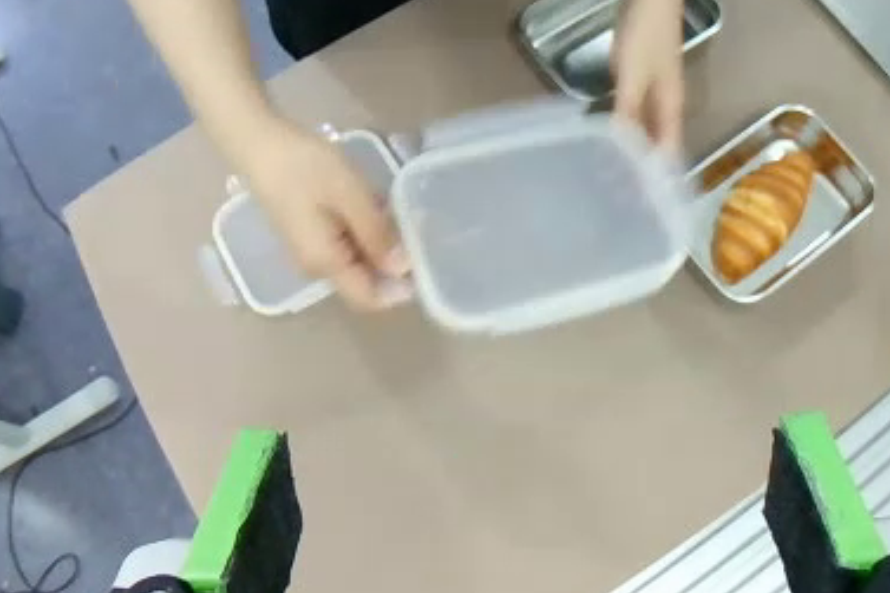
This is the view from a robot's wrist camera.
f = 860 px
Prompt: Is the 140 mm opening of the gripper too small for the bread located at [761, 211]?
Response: no

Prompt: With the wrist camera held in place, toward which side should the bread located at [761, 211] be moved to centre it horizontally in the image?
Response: left

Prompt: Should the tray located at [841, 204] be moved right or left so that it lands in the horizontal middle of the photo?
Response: left

